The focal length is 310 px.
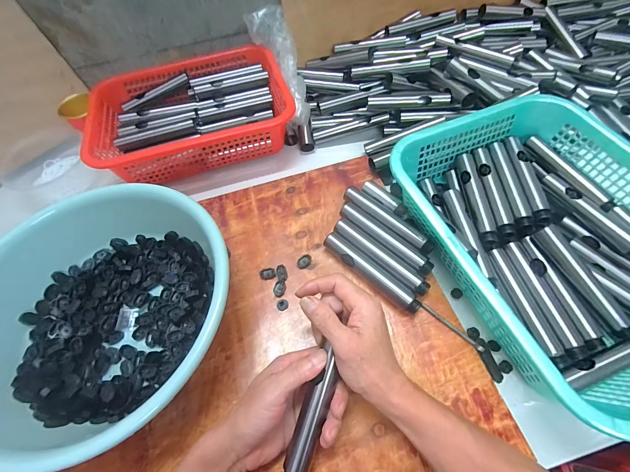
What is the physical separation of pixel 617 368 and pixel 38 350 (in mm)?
676

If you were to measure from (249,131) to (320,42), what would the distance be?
0.282 metres

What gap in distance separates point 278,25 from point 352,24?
0.155m

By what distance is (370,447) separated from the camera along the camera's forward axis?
327 millimetres

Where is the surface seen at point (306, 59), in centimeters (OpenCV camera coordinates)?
(-1.8, -36.9, 64.2)

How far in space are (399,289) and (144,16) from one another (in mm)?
608

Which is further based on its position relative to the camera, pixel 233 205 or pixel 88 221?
pixel 233 205

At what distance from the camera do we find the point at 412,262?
0.410 meters

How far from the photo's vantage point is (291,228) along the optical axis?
0.473 m

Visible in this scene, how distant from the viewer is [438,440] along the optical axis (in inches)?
10.89

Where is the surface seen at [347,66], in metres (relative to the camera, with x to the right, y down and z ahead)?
(0.063, -0.334, 0.605)

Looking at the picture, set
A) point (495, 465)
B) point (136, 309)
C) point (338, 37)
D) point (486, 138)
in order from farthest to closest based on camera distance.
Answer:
1. point (338, 37)
2. point (486, 138)
3. point (136, 309)
4. point (495, 465)

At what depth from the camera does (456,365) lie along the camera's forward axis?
0.363 m

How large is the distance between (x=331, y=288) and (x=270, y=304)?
0.129 meters

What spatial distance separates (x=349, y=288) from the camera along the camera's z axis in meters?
0.310

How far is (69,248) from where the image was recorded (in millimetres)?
424

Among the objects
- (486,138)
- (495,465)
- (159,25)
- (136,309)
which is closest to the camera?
(495,465)

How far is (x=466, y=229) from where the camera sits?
16.30 inches

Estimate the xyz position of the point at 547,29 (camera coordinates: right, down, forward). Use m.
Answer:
(0.479, -0.427, 0.634)

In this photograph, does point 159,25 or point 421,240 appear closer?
point 421,240

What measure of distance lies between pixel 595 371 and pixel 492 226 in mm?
190

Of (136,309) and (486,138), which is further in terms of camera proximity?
(486,138)

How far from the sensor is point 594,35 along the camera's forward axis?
617mm
